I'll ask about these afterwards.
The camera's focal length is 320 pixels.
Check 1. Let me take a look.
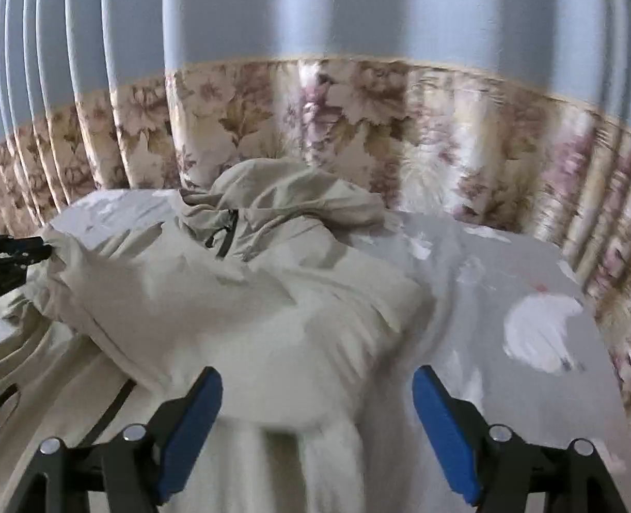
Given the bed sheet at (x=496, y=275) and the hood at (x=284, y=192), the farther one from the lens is the hood.
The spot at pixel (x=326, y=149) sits 0.535 meters from the camera.
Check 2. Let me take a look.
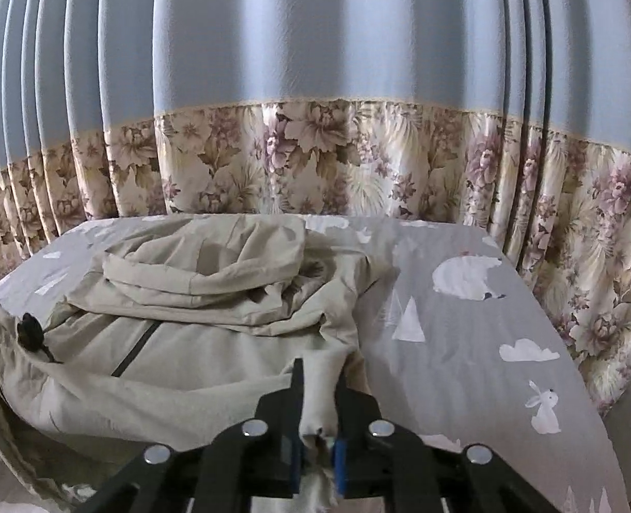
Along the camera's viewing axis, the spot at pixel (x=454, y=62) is 0.555 meters out.
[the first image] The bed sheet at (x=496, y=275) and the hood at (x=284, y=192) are 0.302 meters apart.
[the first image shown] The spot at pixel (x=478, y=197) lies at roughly 0.481 meters from the camera.
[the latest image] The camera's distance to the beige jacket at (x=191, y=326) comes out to 0.332 meters.
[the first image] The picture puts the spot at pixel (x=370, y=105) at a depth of 0.510 meters.
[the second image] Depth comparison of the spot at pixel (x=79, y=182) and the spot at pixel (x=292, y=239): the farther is the spot at pixel (x=79, y=182).
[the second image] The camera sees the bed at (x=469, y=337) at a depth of 0.310 meters.
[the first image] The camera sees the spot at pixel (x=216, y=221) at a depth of 0.402 meters.
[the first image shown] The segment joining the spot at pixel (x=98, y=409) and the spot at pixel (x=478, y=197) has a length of 0.590 meters.
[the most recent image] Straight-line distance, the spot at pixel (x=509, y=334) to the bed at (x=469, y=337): 0.055 meters.
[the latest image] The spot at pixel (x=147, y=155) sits 0.744 meters from the camera.
